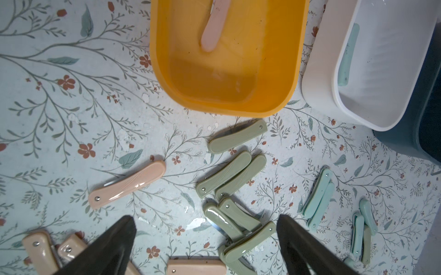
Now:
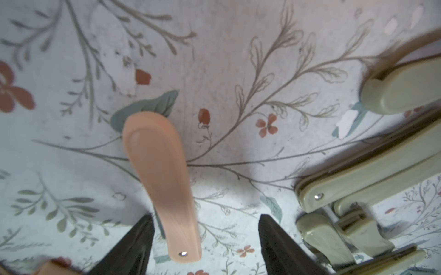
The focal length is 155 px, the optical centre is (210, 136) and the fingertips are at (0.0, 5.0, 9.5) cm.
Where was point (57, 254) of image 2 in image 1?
[79, 229]
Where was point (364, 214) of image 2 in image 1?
[227, 197]
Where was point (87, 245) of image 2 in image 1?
[95, 223]
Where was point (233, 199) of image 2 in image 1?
[167, 194]
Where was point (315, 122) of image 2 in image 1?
[195, 158]
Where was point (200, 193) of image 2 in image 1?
[152, 191]
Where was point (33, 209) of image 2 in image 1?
[78, 199]
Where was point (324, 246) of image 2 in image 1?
[218, 220]
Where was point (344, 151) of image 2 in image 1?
[212, 169]
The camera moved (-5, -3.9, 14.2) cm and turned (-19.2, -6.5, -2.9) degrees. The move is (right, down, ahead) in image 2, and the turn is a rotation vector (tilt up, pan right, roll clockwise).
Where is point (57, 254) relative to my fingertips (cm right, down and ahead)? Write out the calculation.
Same point in image 1: (79, 229)
Lens distortion: small
Corrected for the turn = (79, 229) rotated by (19.2, 6.5, 2.9) degrees = (117, 159)
Shift in y = 159 - 254 = -95 px
Pixels from centre = 159 - 136 = 23 px
Depth = (focal length × move down - pixels from centre × move ahead) / shift = (155 × (-3.9) - 23 × 14.2) / (-95) = (-604.5 - 326.6) / (-95) = -931.1 / (-95) = 9.8 cm
Right of the camera ≈ -9.7 cm
Down from the camera ≈ 7.1 cm
Offset = (right, down, depth) - fingertips = (-9.7, 7.1, 9.8) - (0.0, 5.0, 9.5) = (-9.7, 2.1, 0.3) cm
Between the fingers? no
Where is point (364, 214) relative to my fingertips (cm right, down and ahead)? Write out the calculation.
Same point in image 1: (227, 197)
Lens distortion: small
Corrected for the turn = (227, 197) rotated by (19.2, 6.5, 2.9) degrees = (242, 144)
Shift in x = 242 - 364 = -122 px
Pixels from centre = 242 - 210 = 32 px
Depth = (focal length × move right - pixels from centre × move ahead) / shift = (155 × (-5) - 32 × 14.2) / (-122) = (-775 - 454.4) / (-122) = -1229.4 / (-122) = 10.1 cm
Right of the camera ≈ 10.2 cm
Down from the camera ≈ 4.8 cm
Offset = (right, down, depth) - fingertips = (10.2, 4.8, 10.1) - (0.0, 5.0, 9.5) = (10.2, -0.2, 0.6) cm
Between the fingers? no
